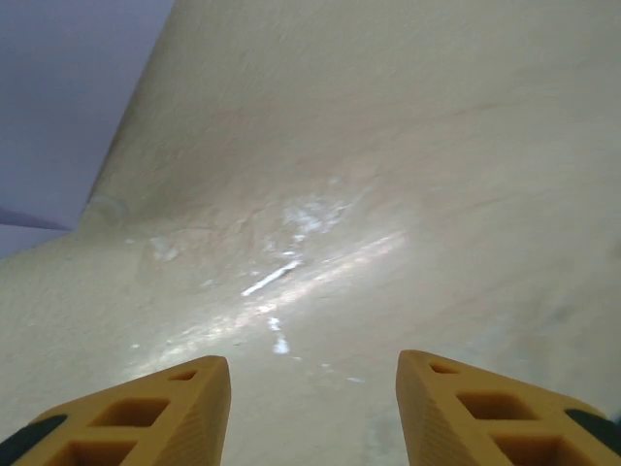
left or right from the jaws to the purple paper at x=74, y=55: left
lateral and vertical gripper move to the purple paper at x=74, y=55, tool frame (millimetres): left: 74, up: 70
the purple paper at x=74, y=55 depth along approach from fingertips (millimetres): 59
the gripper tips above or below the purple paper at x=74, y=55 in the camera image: below
